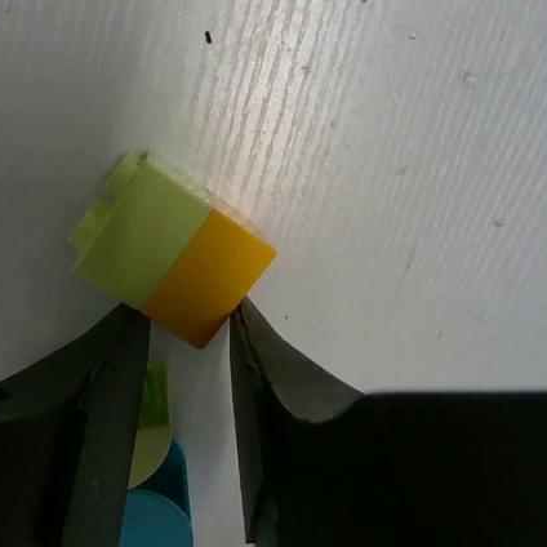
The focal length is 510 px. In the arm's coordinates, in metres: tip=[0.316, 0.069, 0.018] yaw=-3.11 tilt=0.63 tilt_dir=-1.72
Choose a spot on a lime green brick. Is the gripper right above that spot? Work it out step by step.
Lime green brick: at (133, 238)
Spot straight below the gripper: (187, 301)
Error right in the image: about -0.015 m
Error up in the image: about 0.025 m
Image right, in the arm's axes = (cos(yaw), sin(yaw)) = (cos(-3.11), sin(-3.11)) = (-1.000, -0.032)
Image up, in the arm's axes = (-sin(yaw), cos(yaw)) = (0.032, -1.000)
Move = error right * image right + error up * image up = -0.015 * (-1.000, -0.032) + 0.025 * (0.032, -1.000) = (0.016, -0.025) m
Goal = tip + move = (0.316, 0.069) + (0.016, -0.025) = (0.332, 0.044) m
Length of the move = sqrt(0.016^2 + (-0.025)^2) = 0.030 m
Lined up (within 0.02 m)? 0.030 >= 0.02, so no
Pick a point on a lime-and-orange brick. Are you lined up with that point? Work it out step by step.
Lime-and-orange brick: at (167, 249)
Spot straight below the gripper: (187, 301)
Error right in the image: about -0.006 m
Error up in the image: about 0.022 m
Image right, in the arm's axes = (cos(yaw), sin(yaw)) = (cos(-3.11), sin(-3.11)) = (-1.000, -0.032)
Image up, in the arm's axes = (-sin(yaw), cos(yaw)) = (0.032, -1.000)
Move = error right * image right + error up * image up = -0.006 * (-1.000, -0.032) + 0.022 * (0.032, -1.000) = (0.007, -0.022) m
Goal = tip + move = (0.316, 0.069) + (0.007, -0.022) = (0.323, 0.047) m
Length of the move = sqrt(0.007^2 + (-0.022)^2) = 0.023 m
Lined up (within 0.02 m)? 0.023 >= 0.02, so no
